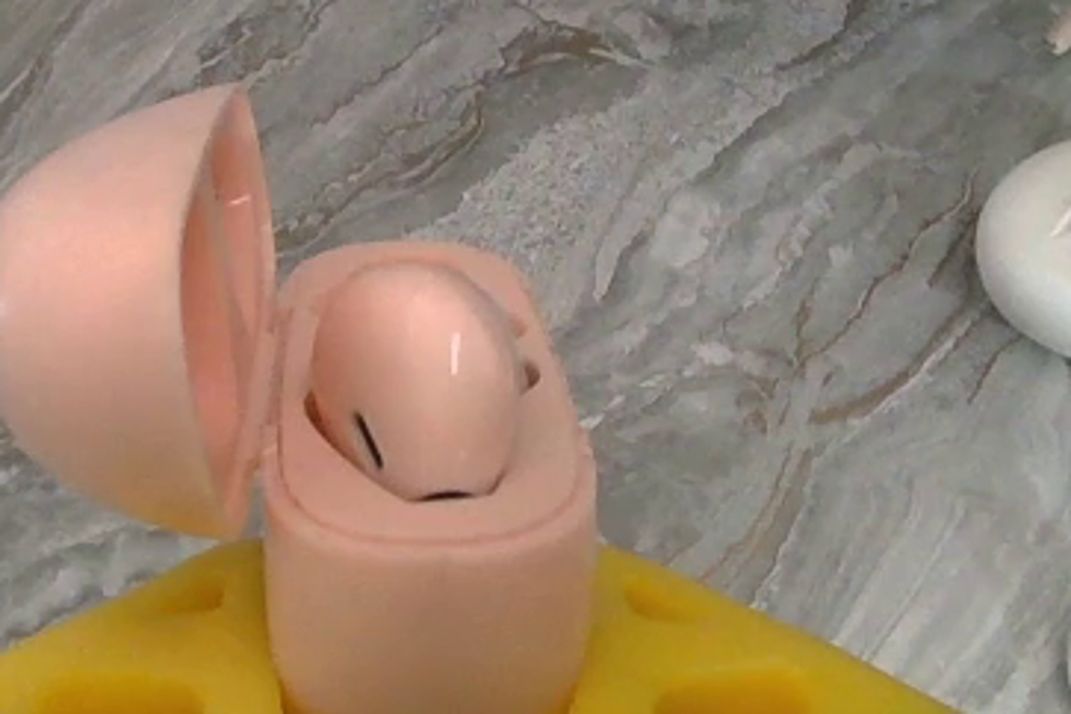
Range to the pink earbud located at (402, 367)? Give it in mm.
67
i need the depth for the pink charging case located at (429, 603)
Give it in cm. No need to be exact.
6
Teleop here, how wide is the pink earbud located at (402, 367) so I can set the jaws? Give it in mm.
13
